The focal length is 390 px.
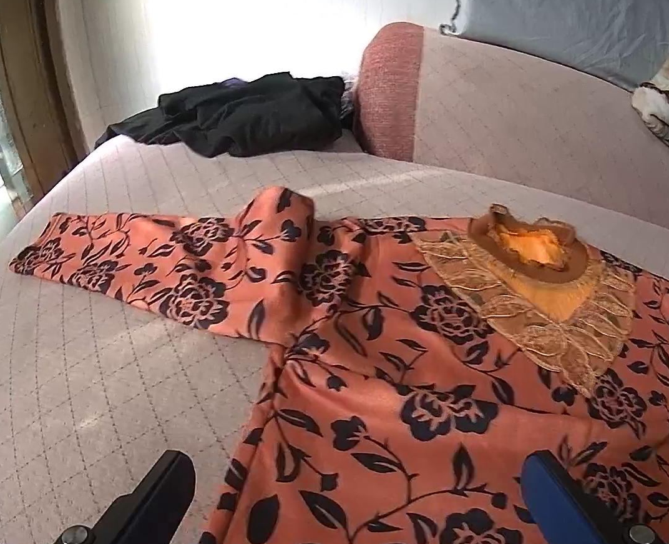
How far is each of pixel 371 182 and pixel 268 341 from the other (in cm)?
30.0

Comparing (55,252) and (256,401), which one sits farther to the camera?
(55,252)

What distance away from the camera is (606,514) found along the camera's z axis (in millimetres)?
57

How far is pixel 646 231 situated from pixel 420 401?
21.86 inches

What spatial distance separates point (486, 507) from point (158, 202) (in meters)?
0.481

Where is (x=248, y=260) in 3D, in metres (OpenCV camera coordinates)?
(-0.074, -0.012, 0.325)

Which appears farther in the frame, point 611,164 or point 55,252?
point 611,164

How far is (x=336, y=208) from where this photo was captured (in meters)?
0.439

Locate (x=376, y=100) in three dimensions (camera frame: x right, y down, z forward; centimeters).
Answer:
(6.3, -28.1, 57.4)

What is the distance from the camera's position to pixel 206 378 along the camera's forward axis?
10.01 inches

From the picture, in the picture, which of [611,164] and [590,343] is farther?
[611,164]

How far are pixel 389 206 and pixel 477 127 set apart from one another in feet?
0.784

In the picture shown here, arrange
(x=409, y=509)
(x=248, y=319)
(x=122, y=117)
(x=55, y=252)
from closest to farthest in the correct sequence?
(x=409, y=509) < (x=248, y=319) < (x=55, y=252) < (x=122, y=117)

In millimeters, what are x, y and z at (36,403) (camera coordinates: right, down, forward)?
(-246, 91, 227)

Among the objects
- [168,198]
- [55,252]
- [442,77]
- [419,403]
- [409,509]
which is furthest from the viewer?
[442,77]

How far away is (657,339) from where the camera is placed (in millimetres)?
297

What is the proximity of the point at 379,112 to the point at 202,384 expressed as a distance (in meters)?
0.495

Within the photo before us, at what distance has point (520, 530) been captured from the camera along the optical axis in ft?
0.541

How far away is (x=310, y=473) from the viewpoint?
201 millimetres

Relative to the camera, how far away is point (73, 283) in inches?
13.21

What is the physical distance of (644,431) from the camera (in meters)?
0.199

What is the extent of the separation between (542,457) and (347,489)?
14.2 centimetres

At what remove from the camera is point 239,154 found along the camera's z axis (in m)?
0.522
